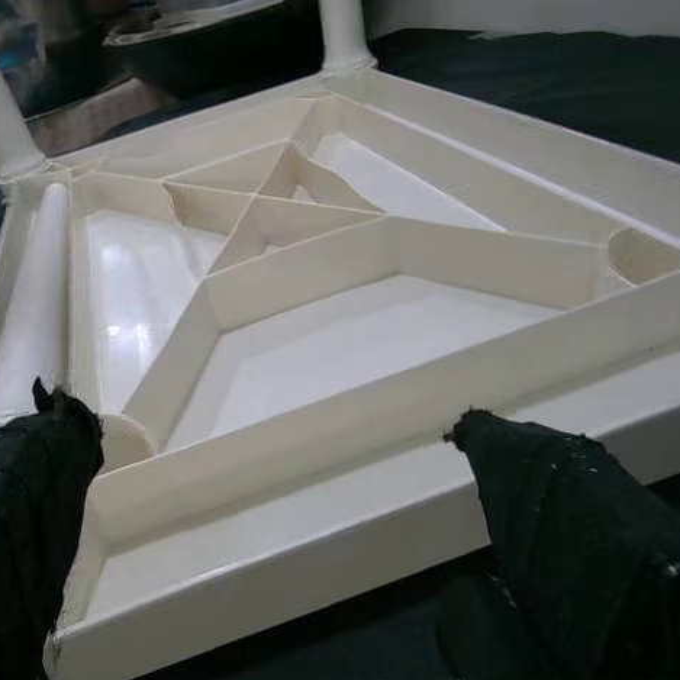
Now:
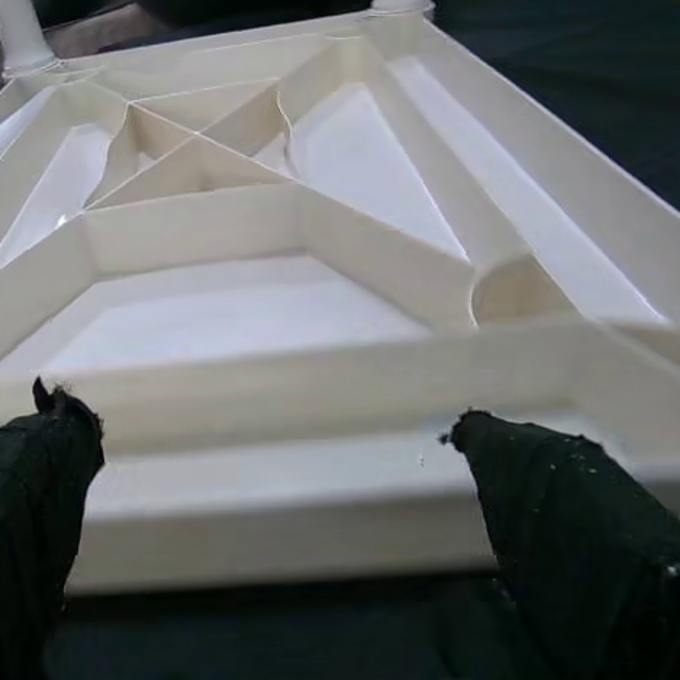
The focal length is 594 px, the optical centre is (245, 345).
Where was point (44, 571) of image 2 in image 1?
on the gripper
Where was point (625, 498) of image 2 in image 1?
on the gripper
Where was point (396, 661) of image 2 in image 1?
out of view
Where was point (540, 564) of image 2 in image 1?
on the gripper
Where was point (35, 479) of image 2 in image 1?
on the gripper
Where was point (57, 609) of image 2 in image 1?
on the gripper
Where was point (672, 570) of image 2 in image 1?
on the gripper
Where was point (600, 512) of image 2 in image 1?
on the gripper
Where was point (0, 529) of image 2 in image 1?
on the gripper
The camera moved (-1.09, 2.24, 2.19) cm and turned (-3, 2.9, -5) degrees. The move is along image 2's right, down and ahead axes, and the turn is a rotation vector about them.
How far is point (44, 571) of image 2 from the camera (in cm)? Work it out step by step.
Same point in image 1: it moves with the camera, so can't triangulate
Depth by eye ≈ 7.8 cm
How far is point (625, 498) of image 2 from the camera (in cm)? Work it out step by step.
Same point in image 1: it moves with the camera, so can't triangulate
Depth by eye ≈ 6.8 cm
